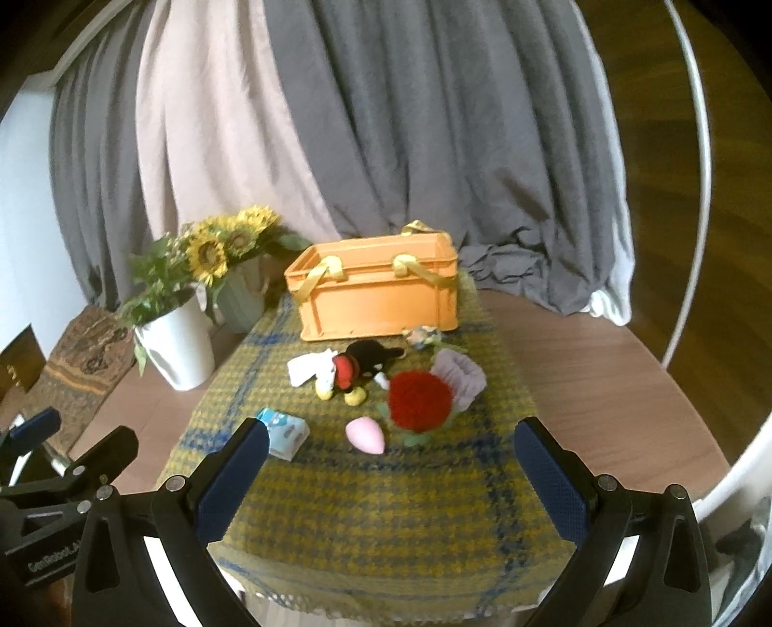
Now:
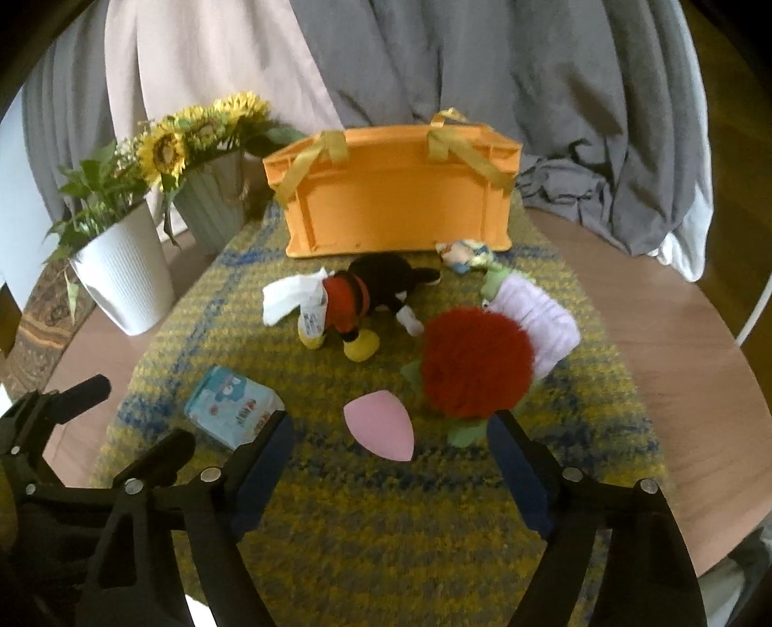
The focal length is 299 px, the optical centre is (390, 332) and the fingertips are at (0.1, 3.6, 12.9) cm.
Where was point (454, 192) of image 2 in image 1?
[414, 294]
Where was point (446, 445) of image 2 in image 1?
[404, 447]
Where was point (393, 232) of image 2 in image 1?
[375, 323]
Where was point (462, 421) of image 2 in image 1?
[411, 434]
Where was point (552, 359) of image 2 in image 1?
[467, 397]
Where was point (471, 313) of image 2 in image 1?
[412, 374]
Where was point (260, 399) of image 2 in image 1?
[297, 425]
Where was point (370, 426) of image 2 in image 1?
[361, 435]
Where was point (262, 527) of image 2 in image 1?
[297, 496]
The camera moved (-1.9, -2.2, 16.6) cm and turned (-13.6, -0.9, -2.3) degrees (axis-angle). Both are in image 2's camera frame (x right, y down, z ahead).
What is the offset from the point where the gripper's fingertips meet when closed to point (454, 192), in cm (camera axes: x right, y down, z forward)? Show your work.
Same point in image 1: (414, 294)
Lens distortion: too large to triangulate
Depth by eye ~ 30.3 cm
Right of the camera ~ 7.2 cm
Down from the camera ~ -15.7 cm
Offset = (right, down, depth) - fingertips = (7.2, -15.7, 30.3) - (0.1, 3.6, 12.9) = (7.1, -19.3, 17.4) cm
Between the fingers? no
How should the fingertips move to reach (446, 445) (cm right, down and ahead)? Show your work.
Same point in image 1: (404, 447)
Lens distortion: small
Corrected for the turn = (404, 447) rotated by (13.6, 0.9, 2.3) degrees = (405, 372)
Disparity in y = 372 - 445 = -73 px
Pixels from centre = 372 - 332 = 40 px
Depth = (focal length * move down - pixels from centre * move ahead) / disparity = (299 * (-2.2) - 40 * 16.6) / (-73) = (-657.8 - 664) / (-73) = -1321.8 / (-73) = 18.1 cm
Right of the camera ~ 3.6 cm
Down from the camera ~ 7.3 cm
Offset = (right, down, depth) - fingertips = (3.6, 7.3, 18.1) - (0.1, 3.6, 12.9) = (3.5, 3.7, 5.2) cm
Between the fingers? no
